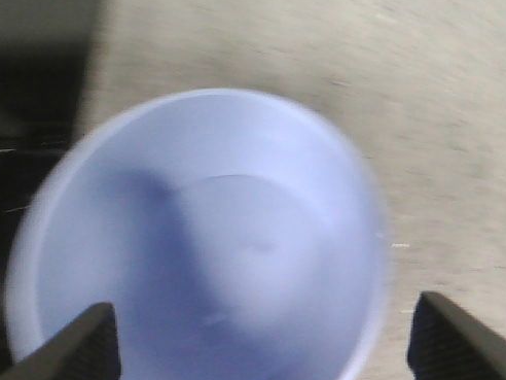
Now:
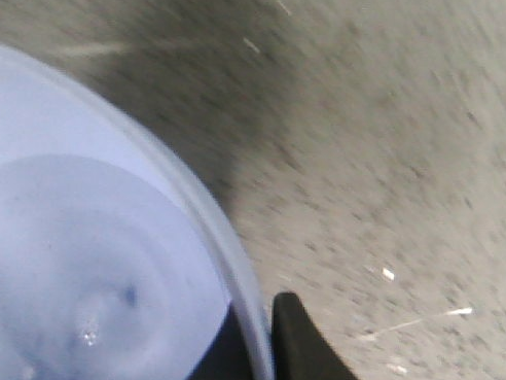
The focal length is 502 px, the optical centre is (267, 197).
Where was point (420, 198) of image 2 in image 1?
[421, 192]
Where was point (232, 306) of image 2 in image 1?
on the gripper
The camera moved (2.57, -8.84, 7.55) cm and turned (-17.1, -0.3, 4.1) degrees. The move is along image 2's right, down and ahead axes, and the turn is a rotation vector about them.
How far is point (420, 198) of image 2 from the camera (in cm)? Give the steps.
Same point in image 1: (421, 192)
Lens distortion: small
Corrected for the turn = (421, 192) rotated by (17.1, 0.3, -4.1) degrees = (426, 25)
Parallax in y = 25 - 198 = -173 px
Pixels from centre = 25 - 197 = -172 px
Depth = (focal length * move down - pixels from centre * move ahead) / parallax = (502 * (-8.84) - (-172) * 7.55) / (-173) = (-4437.68 - (-1298.6)) / (-173) = -3139.08 / (-173) = 18.1 cm
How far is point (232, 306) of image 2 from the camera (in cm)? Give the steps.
Same point in image 1: it moves with the camera, so can't triangulate
Depth ~ 10.6 cm
